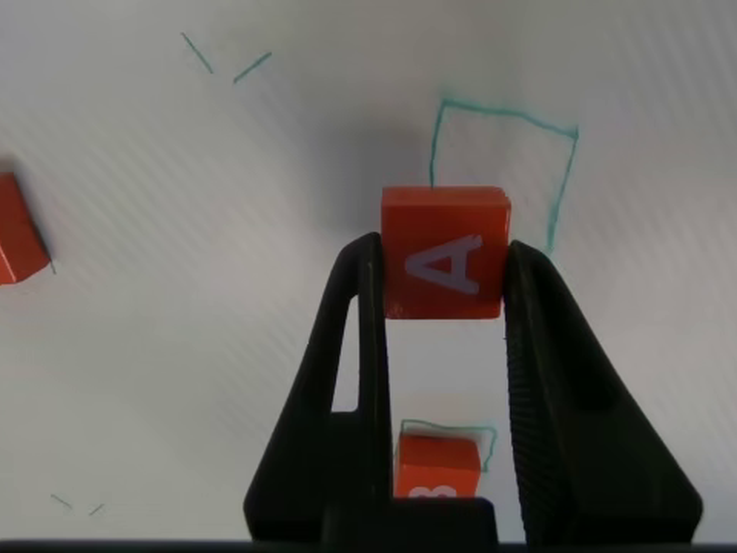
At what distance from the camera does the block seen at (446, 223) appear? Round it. 11 cm
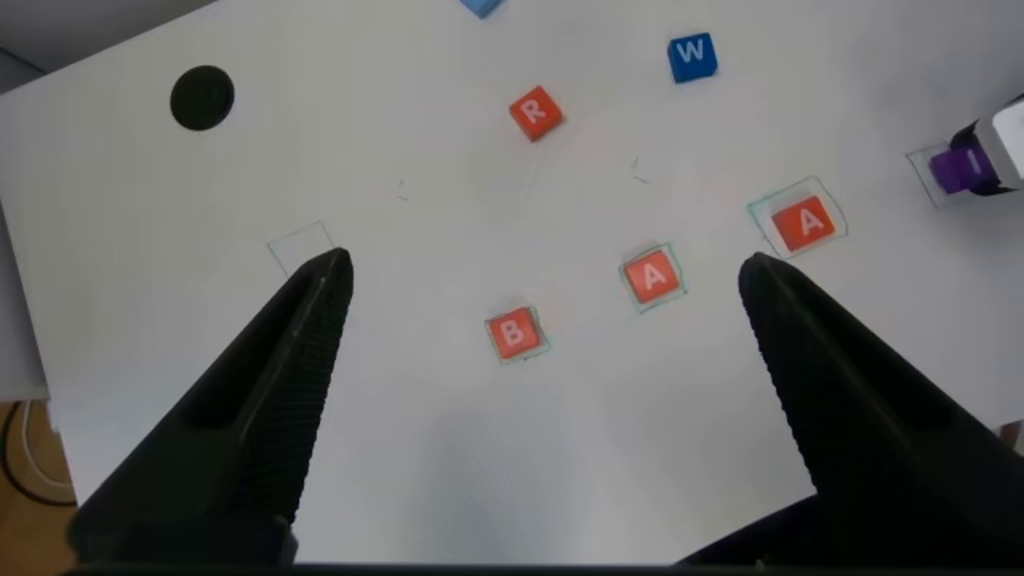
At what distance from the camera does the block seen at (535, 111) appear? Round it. 40 cm
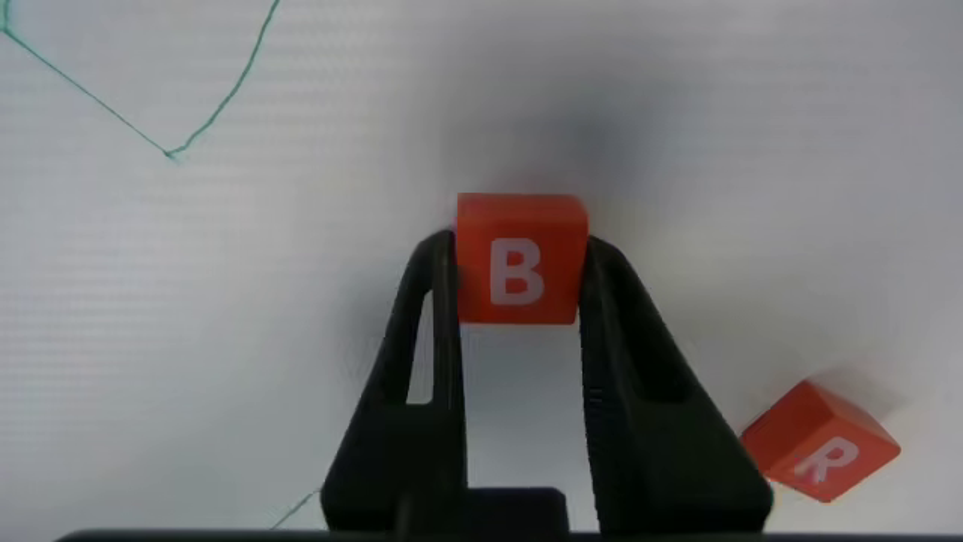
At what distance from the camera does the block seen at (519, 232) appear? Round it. 11 cm
